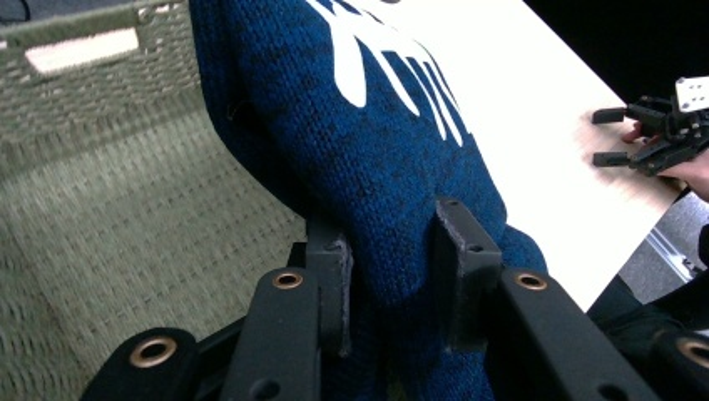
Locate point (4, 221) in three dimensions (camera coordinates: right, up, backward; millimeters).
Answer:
(-298, -17, -306)

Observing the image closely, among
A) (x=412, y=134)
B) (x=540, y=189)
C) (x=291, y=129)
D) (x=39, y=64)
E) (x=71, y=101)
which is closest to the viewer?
(x=291, y=129)

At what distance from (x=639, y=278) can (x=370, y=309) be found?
1.622 metres

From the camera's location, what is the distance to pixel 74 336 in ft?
0.941

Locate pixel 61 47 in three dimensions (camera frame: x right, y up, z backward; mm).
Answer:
(-247, 129, -303)

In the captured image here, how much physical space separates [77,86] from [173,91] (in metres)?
0.087

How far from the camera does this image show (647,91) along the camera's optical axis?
684 mm

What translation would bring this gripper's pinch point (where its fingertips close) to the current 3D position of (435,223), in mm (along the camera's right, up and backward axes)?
(11, 2, 20)

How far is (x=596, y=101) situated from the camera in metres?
0.594

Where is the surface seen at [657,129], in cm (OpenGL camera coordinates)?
(43.2, 10.2, -51.3)

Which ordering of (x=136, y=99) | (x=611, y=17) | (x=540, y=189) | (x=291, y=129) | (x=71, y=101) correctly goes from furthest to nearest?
(x=611, y=17) → (x=540, y=189) → (x=136, y=99) → (x=71, y=101) → (x=291, y=129)

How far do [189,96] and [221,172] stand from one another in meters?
0.103

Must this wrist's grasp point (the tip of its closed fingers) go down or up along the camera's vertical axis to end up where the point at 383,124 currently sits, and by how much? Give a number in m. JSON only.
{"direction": "up", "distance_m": 0.028}

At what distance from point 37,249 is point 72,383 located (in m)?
0.116

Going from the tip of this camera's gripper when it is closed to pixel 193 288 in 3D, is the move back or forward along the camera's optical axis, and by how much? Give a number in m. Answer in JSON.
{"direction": "forward", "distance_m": 0.209}

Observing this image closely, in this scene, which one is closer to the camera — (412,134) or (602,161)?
(412,134)

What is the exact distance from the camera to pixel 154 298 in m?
0.311

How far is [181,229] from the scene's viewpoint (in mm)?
341

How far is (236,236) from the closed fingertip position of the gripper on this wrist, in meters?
0.269

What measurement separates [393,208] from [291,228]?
0.959 ft

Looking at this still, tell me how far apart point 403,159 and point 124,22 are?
32.1cm

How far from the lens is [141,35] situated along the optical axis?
1.048 ft

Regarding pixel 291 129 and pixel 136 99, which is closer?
pixel 291 129

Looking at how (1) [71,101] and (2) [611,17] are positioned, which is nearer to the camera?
(1) [71,101]

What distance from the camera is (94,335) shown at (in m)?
0.290

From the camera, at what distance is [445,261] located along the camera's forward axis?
0.084 m

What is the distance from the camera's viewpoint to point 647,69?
672mm
